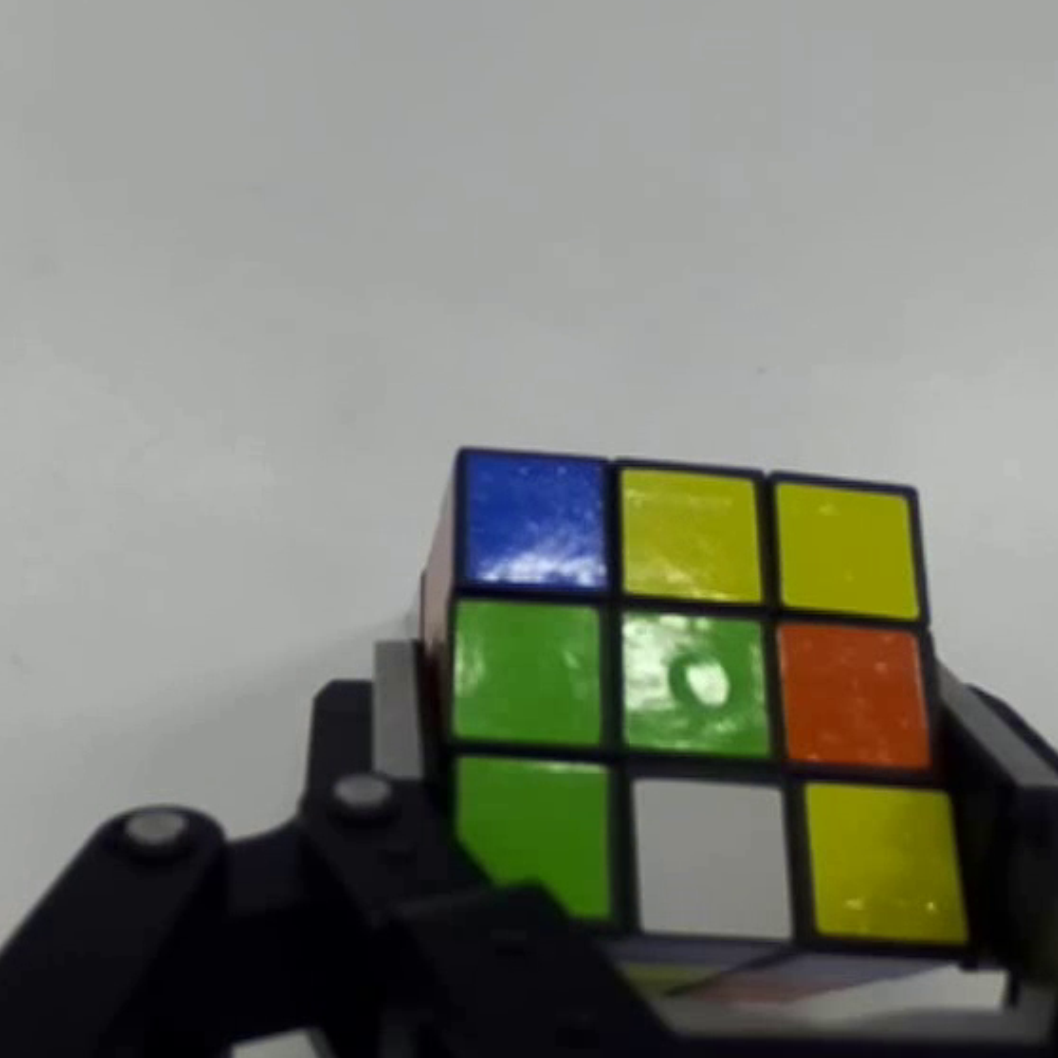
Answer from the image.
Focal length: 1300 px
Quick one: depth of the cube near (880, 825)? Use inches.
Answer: 5.6
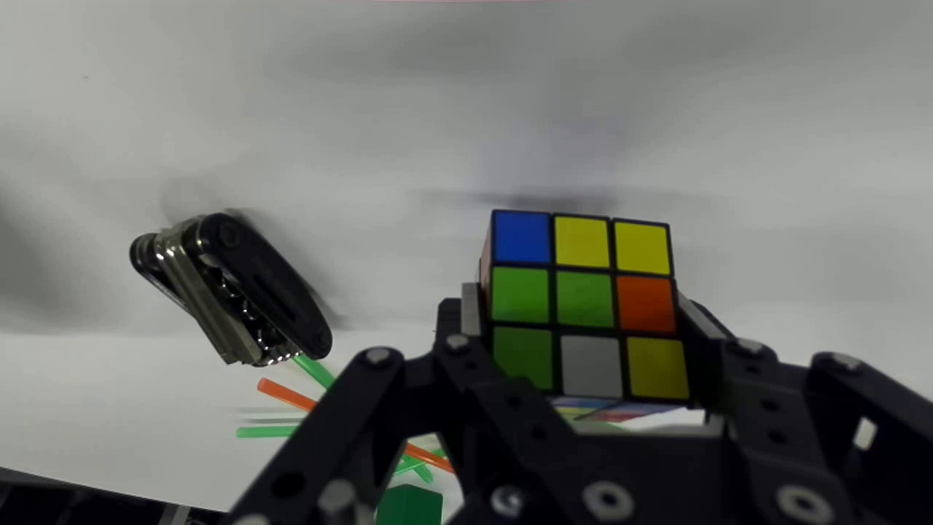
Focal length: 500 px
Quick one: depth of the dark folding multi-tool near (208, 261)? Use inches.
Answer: 7.5
